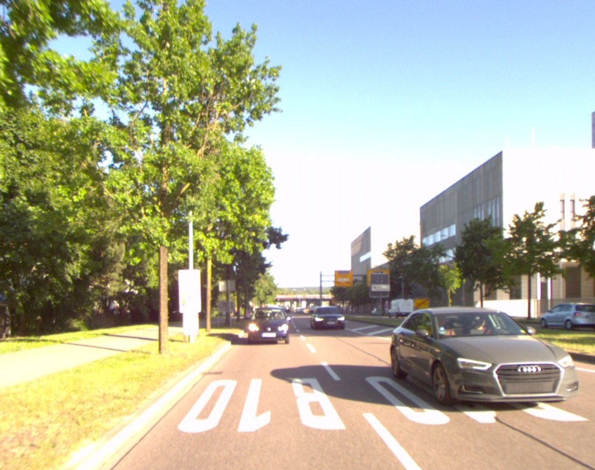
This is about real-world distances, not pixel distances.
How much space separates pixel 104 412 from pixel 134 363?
5.89m

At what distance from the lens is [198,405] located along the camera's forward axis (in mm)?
7665

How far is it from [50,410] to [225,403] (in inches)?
107

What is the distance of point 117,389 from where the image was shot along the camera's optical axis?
27.9ft

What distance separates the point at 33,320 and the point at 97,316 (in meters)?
11.1

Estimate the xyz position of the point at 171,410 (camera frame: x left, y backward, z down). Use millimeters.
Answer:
(2049, -7322, 2813)

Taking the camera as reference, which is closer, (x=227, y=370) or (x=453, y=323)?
(x=453, y=323)

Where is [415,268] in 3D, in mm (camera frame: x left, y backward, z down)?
(-18976, -80706, 5904)

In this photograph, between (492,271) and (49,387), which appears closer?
(49,387)

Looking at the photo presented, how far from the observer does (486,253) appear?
56.0 metres

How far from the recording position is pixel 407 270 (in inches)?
3170

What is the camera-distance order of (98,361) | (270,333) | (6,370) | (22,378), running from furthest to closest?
(270,333) > (98,361) > (6,370) > (22,378)

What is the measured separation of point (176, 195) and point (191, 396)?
33.3 ft

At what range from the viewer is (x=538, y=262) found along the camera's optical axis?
4653 centimetres

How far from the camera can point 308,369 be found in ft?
39.0

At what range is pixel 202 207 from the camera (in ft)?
44.4

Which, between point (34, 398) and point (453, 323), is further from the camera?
point (453, 323)

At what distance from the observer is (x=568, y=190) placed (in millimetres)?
66042

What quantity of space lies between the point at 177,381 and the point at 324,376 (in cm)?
332

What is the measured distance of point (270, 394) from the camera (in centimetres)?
858

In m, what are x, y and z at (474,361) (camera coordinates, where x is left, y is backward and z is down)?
(-2.70, -7.43, 1.97)

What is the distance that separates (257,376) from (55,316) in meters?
27.2

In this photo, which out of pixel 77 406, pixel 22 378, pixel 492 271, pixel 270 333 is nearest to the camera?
pixel 77 406
